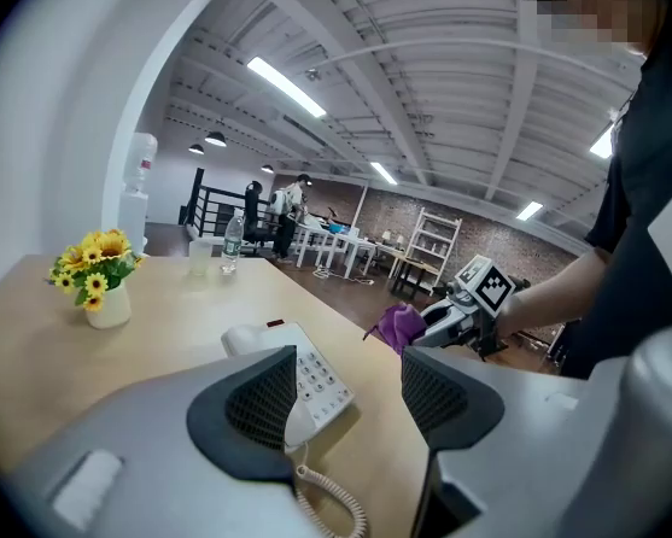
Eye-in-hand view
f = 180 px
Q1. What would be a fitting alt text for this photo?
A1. A gripper's view of a wooden desk with a corded phone and yellow flowers in a large open office.

Q2. Depth estimate for point (465, 180), please. Give it in centimetres. A rough figure will do.
A2. 322 cm.

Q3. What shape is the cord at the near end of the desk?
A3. It is coiled like a spring and bends in a curve.

Q4. Roughly how much farther back than the phone @ (323, 380) is point (396, 133)? Give it in centimetres. A rough figure will do.
A4. 215 cm.

Q5. Is it more than 70 cm from the camera to the cloth @ (397, 322)?
A5. No.

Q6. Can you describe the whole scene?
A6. A light wooden desk holds a white corded telephone, a small pot of yellow flowers, a clear bottle and a cup, with gripper jaws in the foreground. On the right, someone in dark clothes holds another gripper with a purple item in its jaws. Behind them is a large room with white tables, shelves, a brick wall and another person standing.

